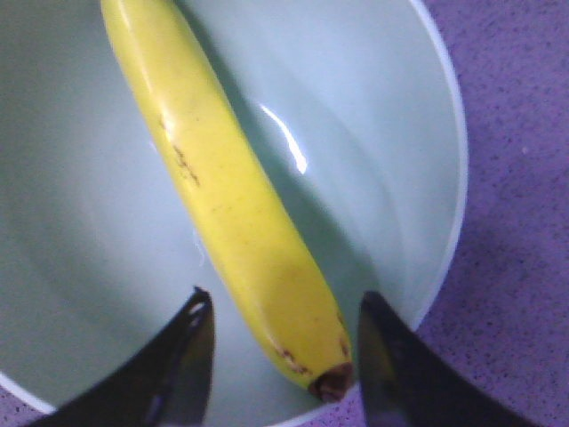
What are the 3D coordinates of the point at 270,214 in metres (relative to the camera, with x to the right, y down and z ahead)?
(-0.007, 0.004, 0.179)

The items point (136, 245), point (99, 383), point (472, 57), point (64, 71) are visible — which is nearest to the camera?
point (99, 383)

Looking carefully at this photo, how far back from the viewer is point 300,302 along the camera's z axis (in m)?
0.168

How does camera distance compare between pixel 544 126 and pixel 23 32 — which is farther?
pixel 544 126

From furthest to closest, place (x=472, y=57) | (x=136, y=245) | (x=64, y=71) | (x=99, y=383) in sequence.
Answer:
(x=472, y=57) > (x=136, y=245) > (x=64, y=71) > (x=99, y=383)

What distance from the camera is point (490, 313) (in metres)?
0.278

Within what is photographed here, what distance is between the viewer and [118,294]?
0.676 feet

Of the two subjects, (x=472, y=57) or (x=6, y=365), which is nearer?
(x=6, y=365)

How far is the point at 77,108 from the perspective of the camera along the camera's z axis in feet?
0.650

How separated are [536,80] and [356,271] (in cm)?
18.2

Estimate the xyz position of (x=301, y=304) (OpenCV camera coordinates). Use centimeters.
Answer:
(0.5, 3.9, 16.8)

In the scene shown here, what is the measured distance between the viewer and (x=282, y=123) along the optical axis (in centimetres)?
23.3

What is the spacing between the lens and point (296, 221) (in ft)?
0.763

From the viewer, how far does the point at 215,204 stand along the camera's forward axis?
17.7 centimetres

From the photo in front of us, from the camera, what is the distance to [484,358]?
0.914ft

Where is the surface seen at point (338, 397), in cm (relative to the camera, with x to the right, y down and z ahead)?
(1.8, 7.1, 16.1)

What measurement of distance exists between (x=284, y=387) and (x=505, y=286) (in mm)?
175

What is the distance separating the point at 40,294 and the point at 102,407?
0.132 meters

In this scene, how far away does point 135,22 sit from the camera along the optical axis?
0.567 feet

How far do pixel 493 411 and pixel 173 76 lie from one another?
0.158 m

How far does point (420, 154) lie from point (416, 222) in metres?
0.028

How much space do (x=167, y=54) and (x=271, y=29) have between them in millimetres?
53

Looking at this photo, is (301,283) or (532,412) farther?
(532,412)
